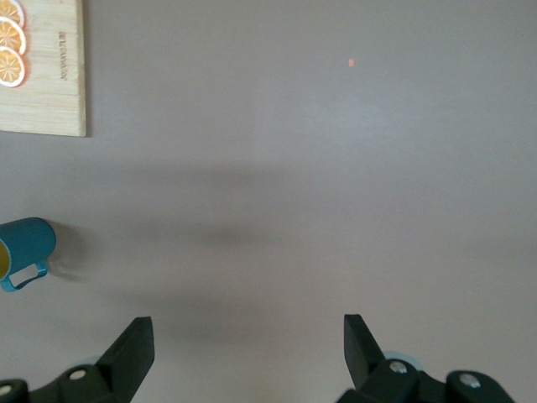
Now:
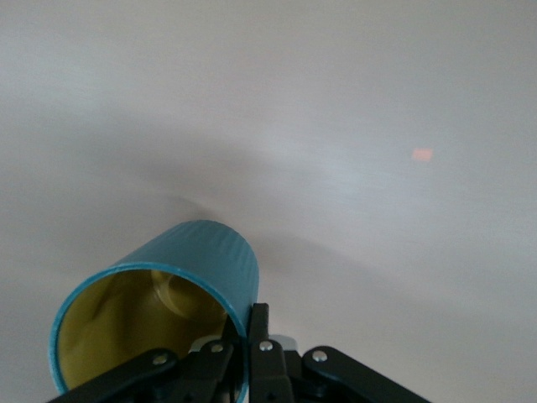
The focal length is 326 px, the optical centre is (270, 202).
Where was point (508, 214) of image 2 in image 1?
[416, 81]
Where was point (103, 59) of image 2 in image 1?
[161, 67]
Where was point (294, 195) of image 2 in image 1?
[286, 109]
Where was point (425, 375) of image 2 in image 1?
[396, 195]
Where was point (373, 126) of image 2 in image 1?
[319, 55]
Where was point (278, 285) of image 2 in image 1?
[292, 164]
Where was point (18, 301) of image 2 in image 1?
[154, 217]
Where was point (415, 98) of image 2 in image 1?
[338, 31]
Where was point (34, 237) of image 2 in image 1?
[152, 178]
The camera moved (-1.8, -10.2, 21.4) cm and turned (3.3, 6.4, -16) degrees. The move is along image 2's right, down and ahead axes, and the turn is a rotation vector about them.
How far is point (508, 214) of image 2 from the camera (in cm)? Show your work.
Match in image 1: (416, 81)
Lens distortion: small
Corrected for the turn = (416, 81) rotated by (-3.3, -6.4, 16) degrees = (396, 144)
Parallax in x = 396 − 508 = -112 px
Pixels from centre = 396 − 270 = 126 px
Depth = (focal length × move right − pixels from centre × move ahead) / parallax = (326 × (-1.8) − 126 × 21.4) / (-112) = (-586.8 − 2696.4) / (-112) = -3283.2 / (-112) = 29.3 cm
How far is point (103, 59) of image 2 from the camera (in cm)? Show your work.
Match in image 1: (161, 67)
Lens distortion: small
Corrected for the turn = (161, 67) rotated by (-3.3, -6.4, 16) degrees = (163, 54)
Parallax in x = 163 − 103 = 60 px
Pixels from centre = 163 − 270 = -107 px
Depth = (focal length × move right − pixels from centre × move ahead) / parallax = (326 × (-1.8) − (-107) × 21.4) / 60 = (-586.8 − (-2289.8)) / 60 = 1703 / 60 = 28.4 cm
